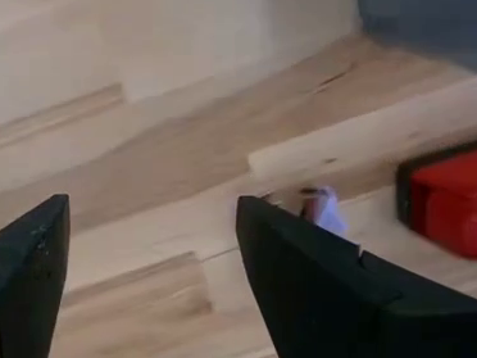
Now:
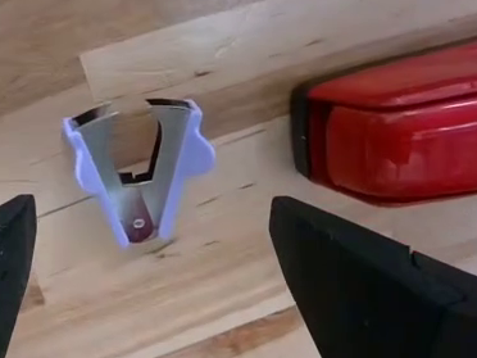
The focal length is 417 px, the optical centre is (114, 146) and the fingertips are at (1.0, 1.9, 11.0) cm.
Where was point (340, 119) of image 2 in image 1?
[437, 200]
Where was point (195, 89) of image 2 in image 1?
[325, 170]
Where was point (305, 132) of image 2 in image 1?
[408, 199]
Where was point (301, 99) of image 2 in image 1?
[405, 176]
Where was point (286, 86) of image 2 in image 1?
[392, 165]
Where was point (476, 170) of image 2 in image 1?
out of view
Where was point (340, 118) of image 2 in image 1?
[437, 199]
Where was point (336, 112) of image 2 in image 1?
[435, 194]
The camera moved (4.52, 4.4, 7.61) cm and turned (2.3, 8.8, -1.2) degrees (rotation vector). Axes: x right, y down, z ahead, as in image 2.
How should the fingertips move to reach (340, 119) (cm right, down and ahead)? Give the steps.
Match in image 1: (437, 200)
Lens distortion: small
Without the rotation = (437, 200) rotated by (-2.3, -8.8, 1.2) degrees = (345, 217)
Parallax in y = 217 - 119 = 98 px
Pixels from centre = 217 - 146 = 71 px
Depth = (focal length * move down - pixels from centre * move ahead) / parallax = (417 * 4.4 - 71 * 7.61) / 98 = (1834.8 - 540.31) / 98 = 1294.49 / 98 = 13.2 cm
Right of the camera = (x - centre x) * depth / focal length = (340 - 114) * 13.2 / 417 = 7.2 cm
Down from the camera = (y - centre y) * depth / focal length = (119 - 146) * 13.2 / 417 = -0.9 cm
From the fingertips = (right, down, depth) - fingertips = (7.2, -0.9, 13.2) - (1.0, 1.9, 11.0) = (6.2, -2.8, 2.2) cm
Between the fingers? no
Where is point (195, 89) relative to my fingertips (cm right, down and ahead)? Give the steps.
Match in image 1: (325, 170)
Lens distortion: small
Without the rotation = (325, 170) rotated by (-2.3, -8.8, 1.2) degrees = (250, 188)
Parallax in y = 188 - 89 = 99 px
Pixels from centre = 188 - 146 = 42 px
Depth = (focal length * move down - pixels from centre * move ahead) / parallax = (417 * 4.4 - 42 * 7.61) / 99 = (1834.8 - 319.62) / 99 = 1515.18 / 99 = 15.3 cm
Right of the camera = (x - centre x) * depth / focal length = (195 - 114) * 15.3 / 417 = 3.0 cm
Down from the camera = (y - centre y) * depth / focal length = (89 - 146) * 15.3 / 417 = -2.1 cm
From the fingertips = (right, down, depth) - fingertips = (3.0, -2.1, 15.3) - (1.0, 1.9, 11.0) = (2.0, -4.0, 4.3) cm
Between the fingers? no
